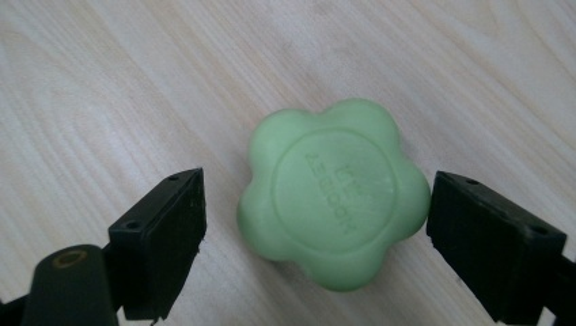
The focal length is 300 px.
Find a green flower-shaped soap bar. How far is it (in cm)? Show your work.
Position in the image: (334, 200)
Opposite edges: (264, 257), (391, 119)
Size in pixels = sqrt((391 - 264)**2 + (257 - 119)**2) = 188 px
Real size ~ 6.1 cm
Depth = focal length * real size / size in pixels = 300 * 6.1 / 188 = 9.7 cm
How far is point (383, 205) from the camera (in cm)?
9.1
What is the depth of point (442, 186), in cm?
8.7
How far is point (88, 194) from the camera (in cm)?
12.7
